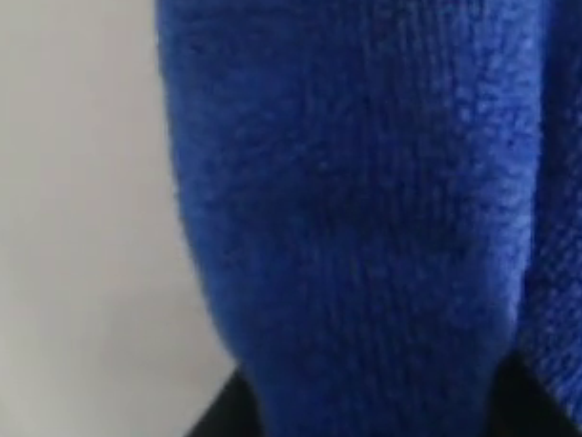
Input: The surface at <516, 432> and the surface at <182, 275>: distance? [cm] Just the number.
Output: 7.2
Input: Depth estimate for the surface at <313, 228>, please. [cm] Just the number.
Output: 8.6
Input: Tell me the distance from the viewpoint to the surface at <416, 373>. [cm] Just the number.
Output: 8.8
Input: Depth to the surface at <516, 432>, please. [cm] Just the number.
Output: 8.5
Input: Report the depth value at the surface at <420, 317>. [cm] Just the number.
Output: 8.7
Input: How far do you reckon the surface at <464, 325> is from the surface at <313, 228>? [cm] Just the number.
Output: 1.7
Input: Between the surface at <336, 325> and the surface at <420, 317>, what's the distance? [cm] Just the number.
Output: 0.8
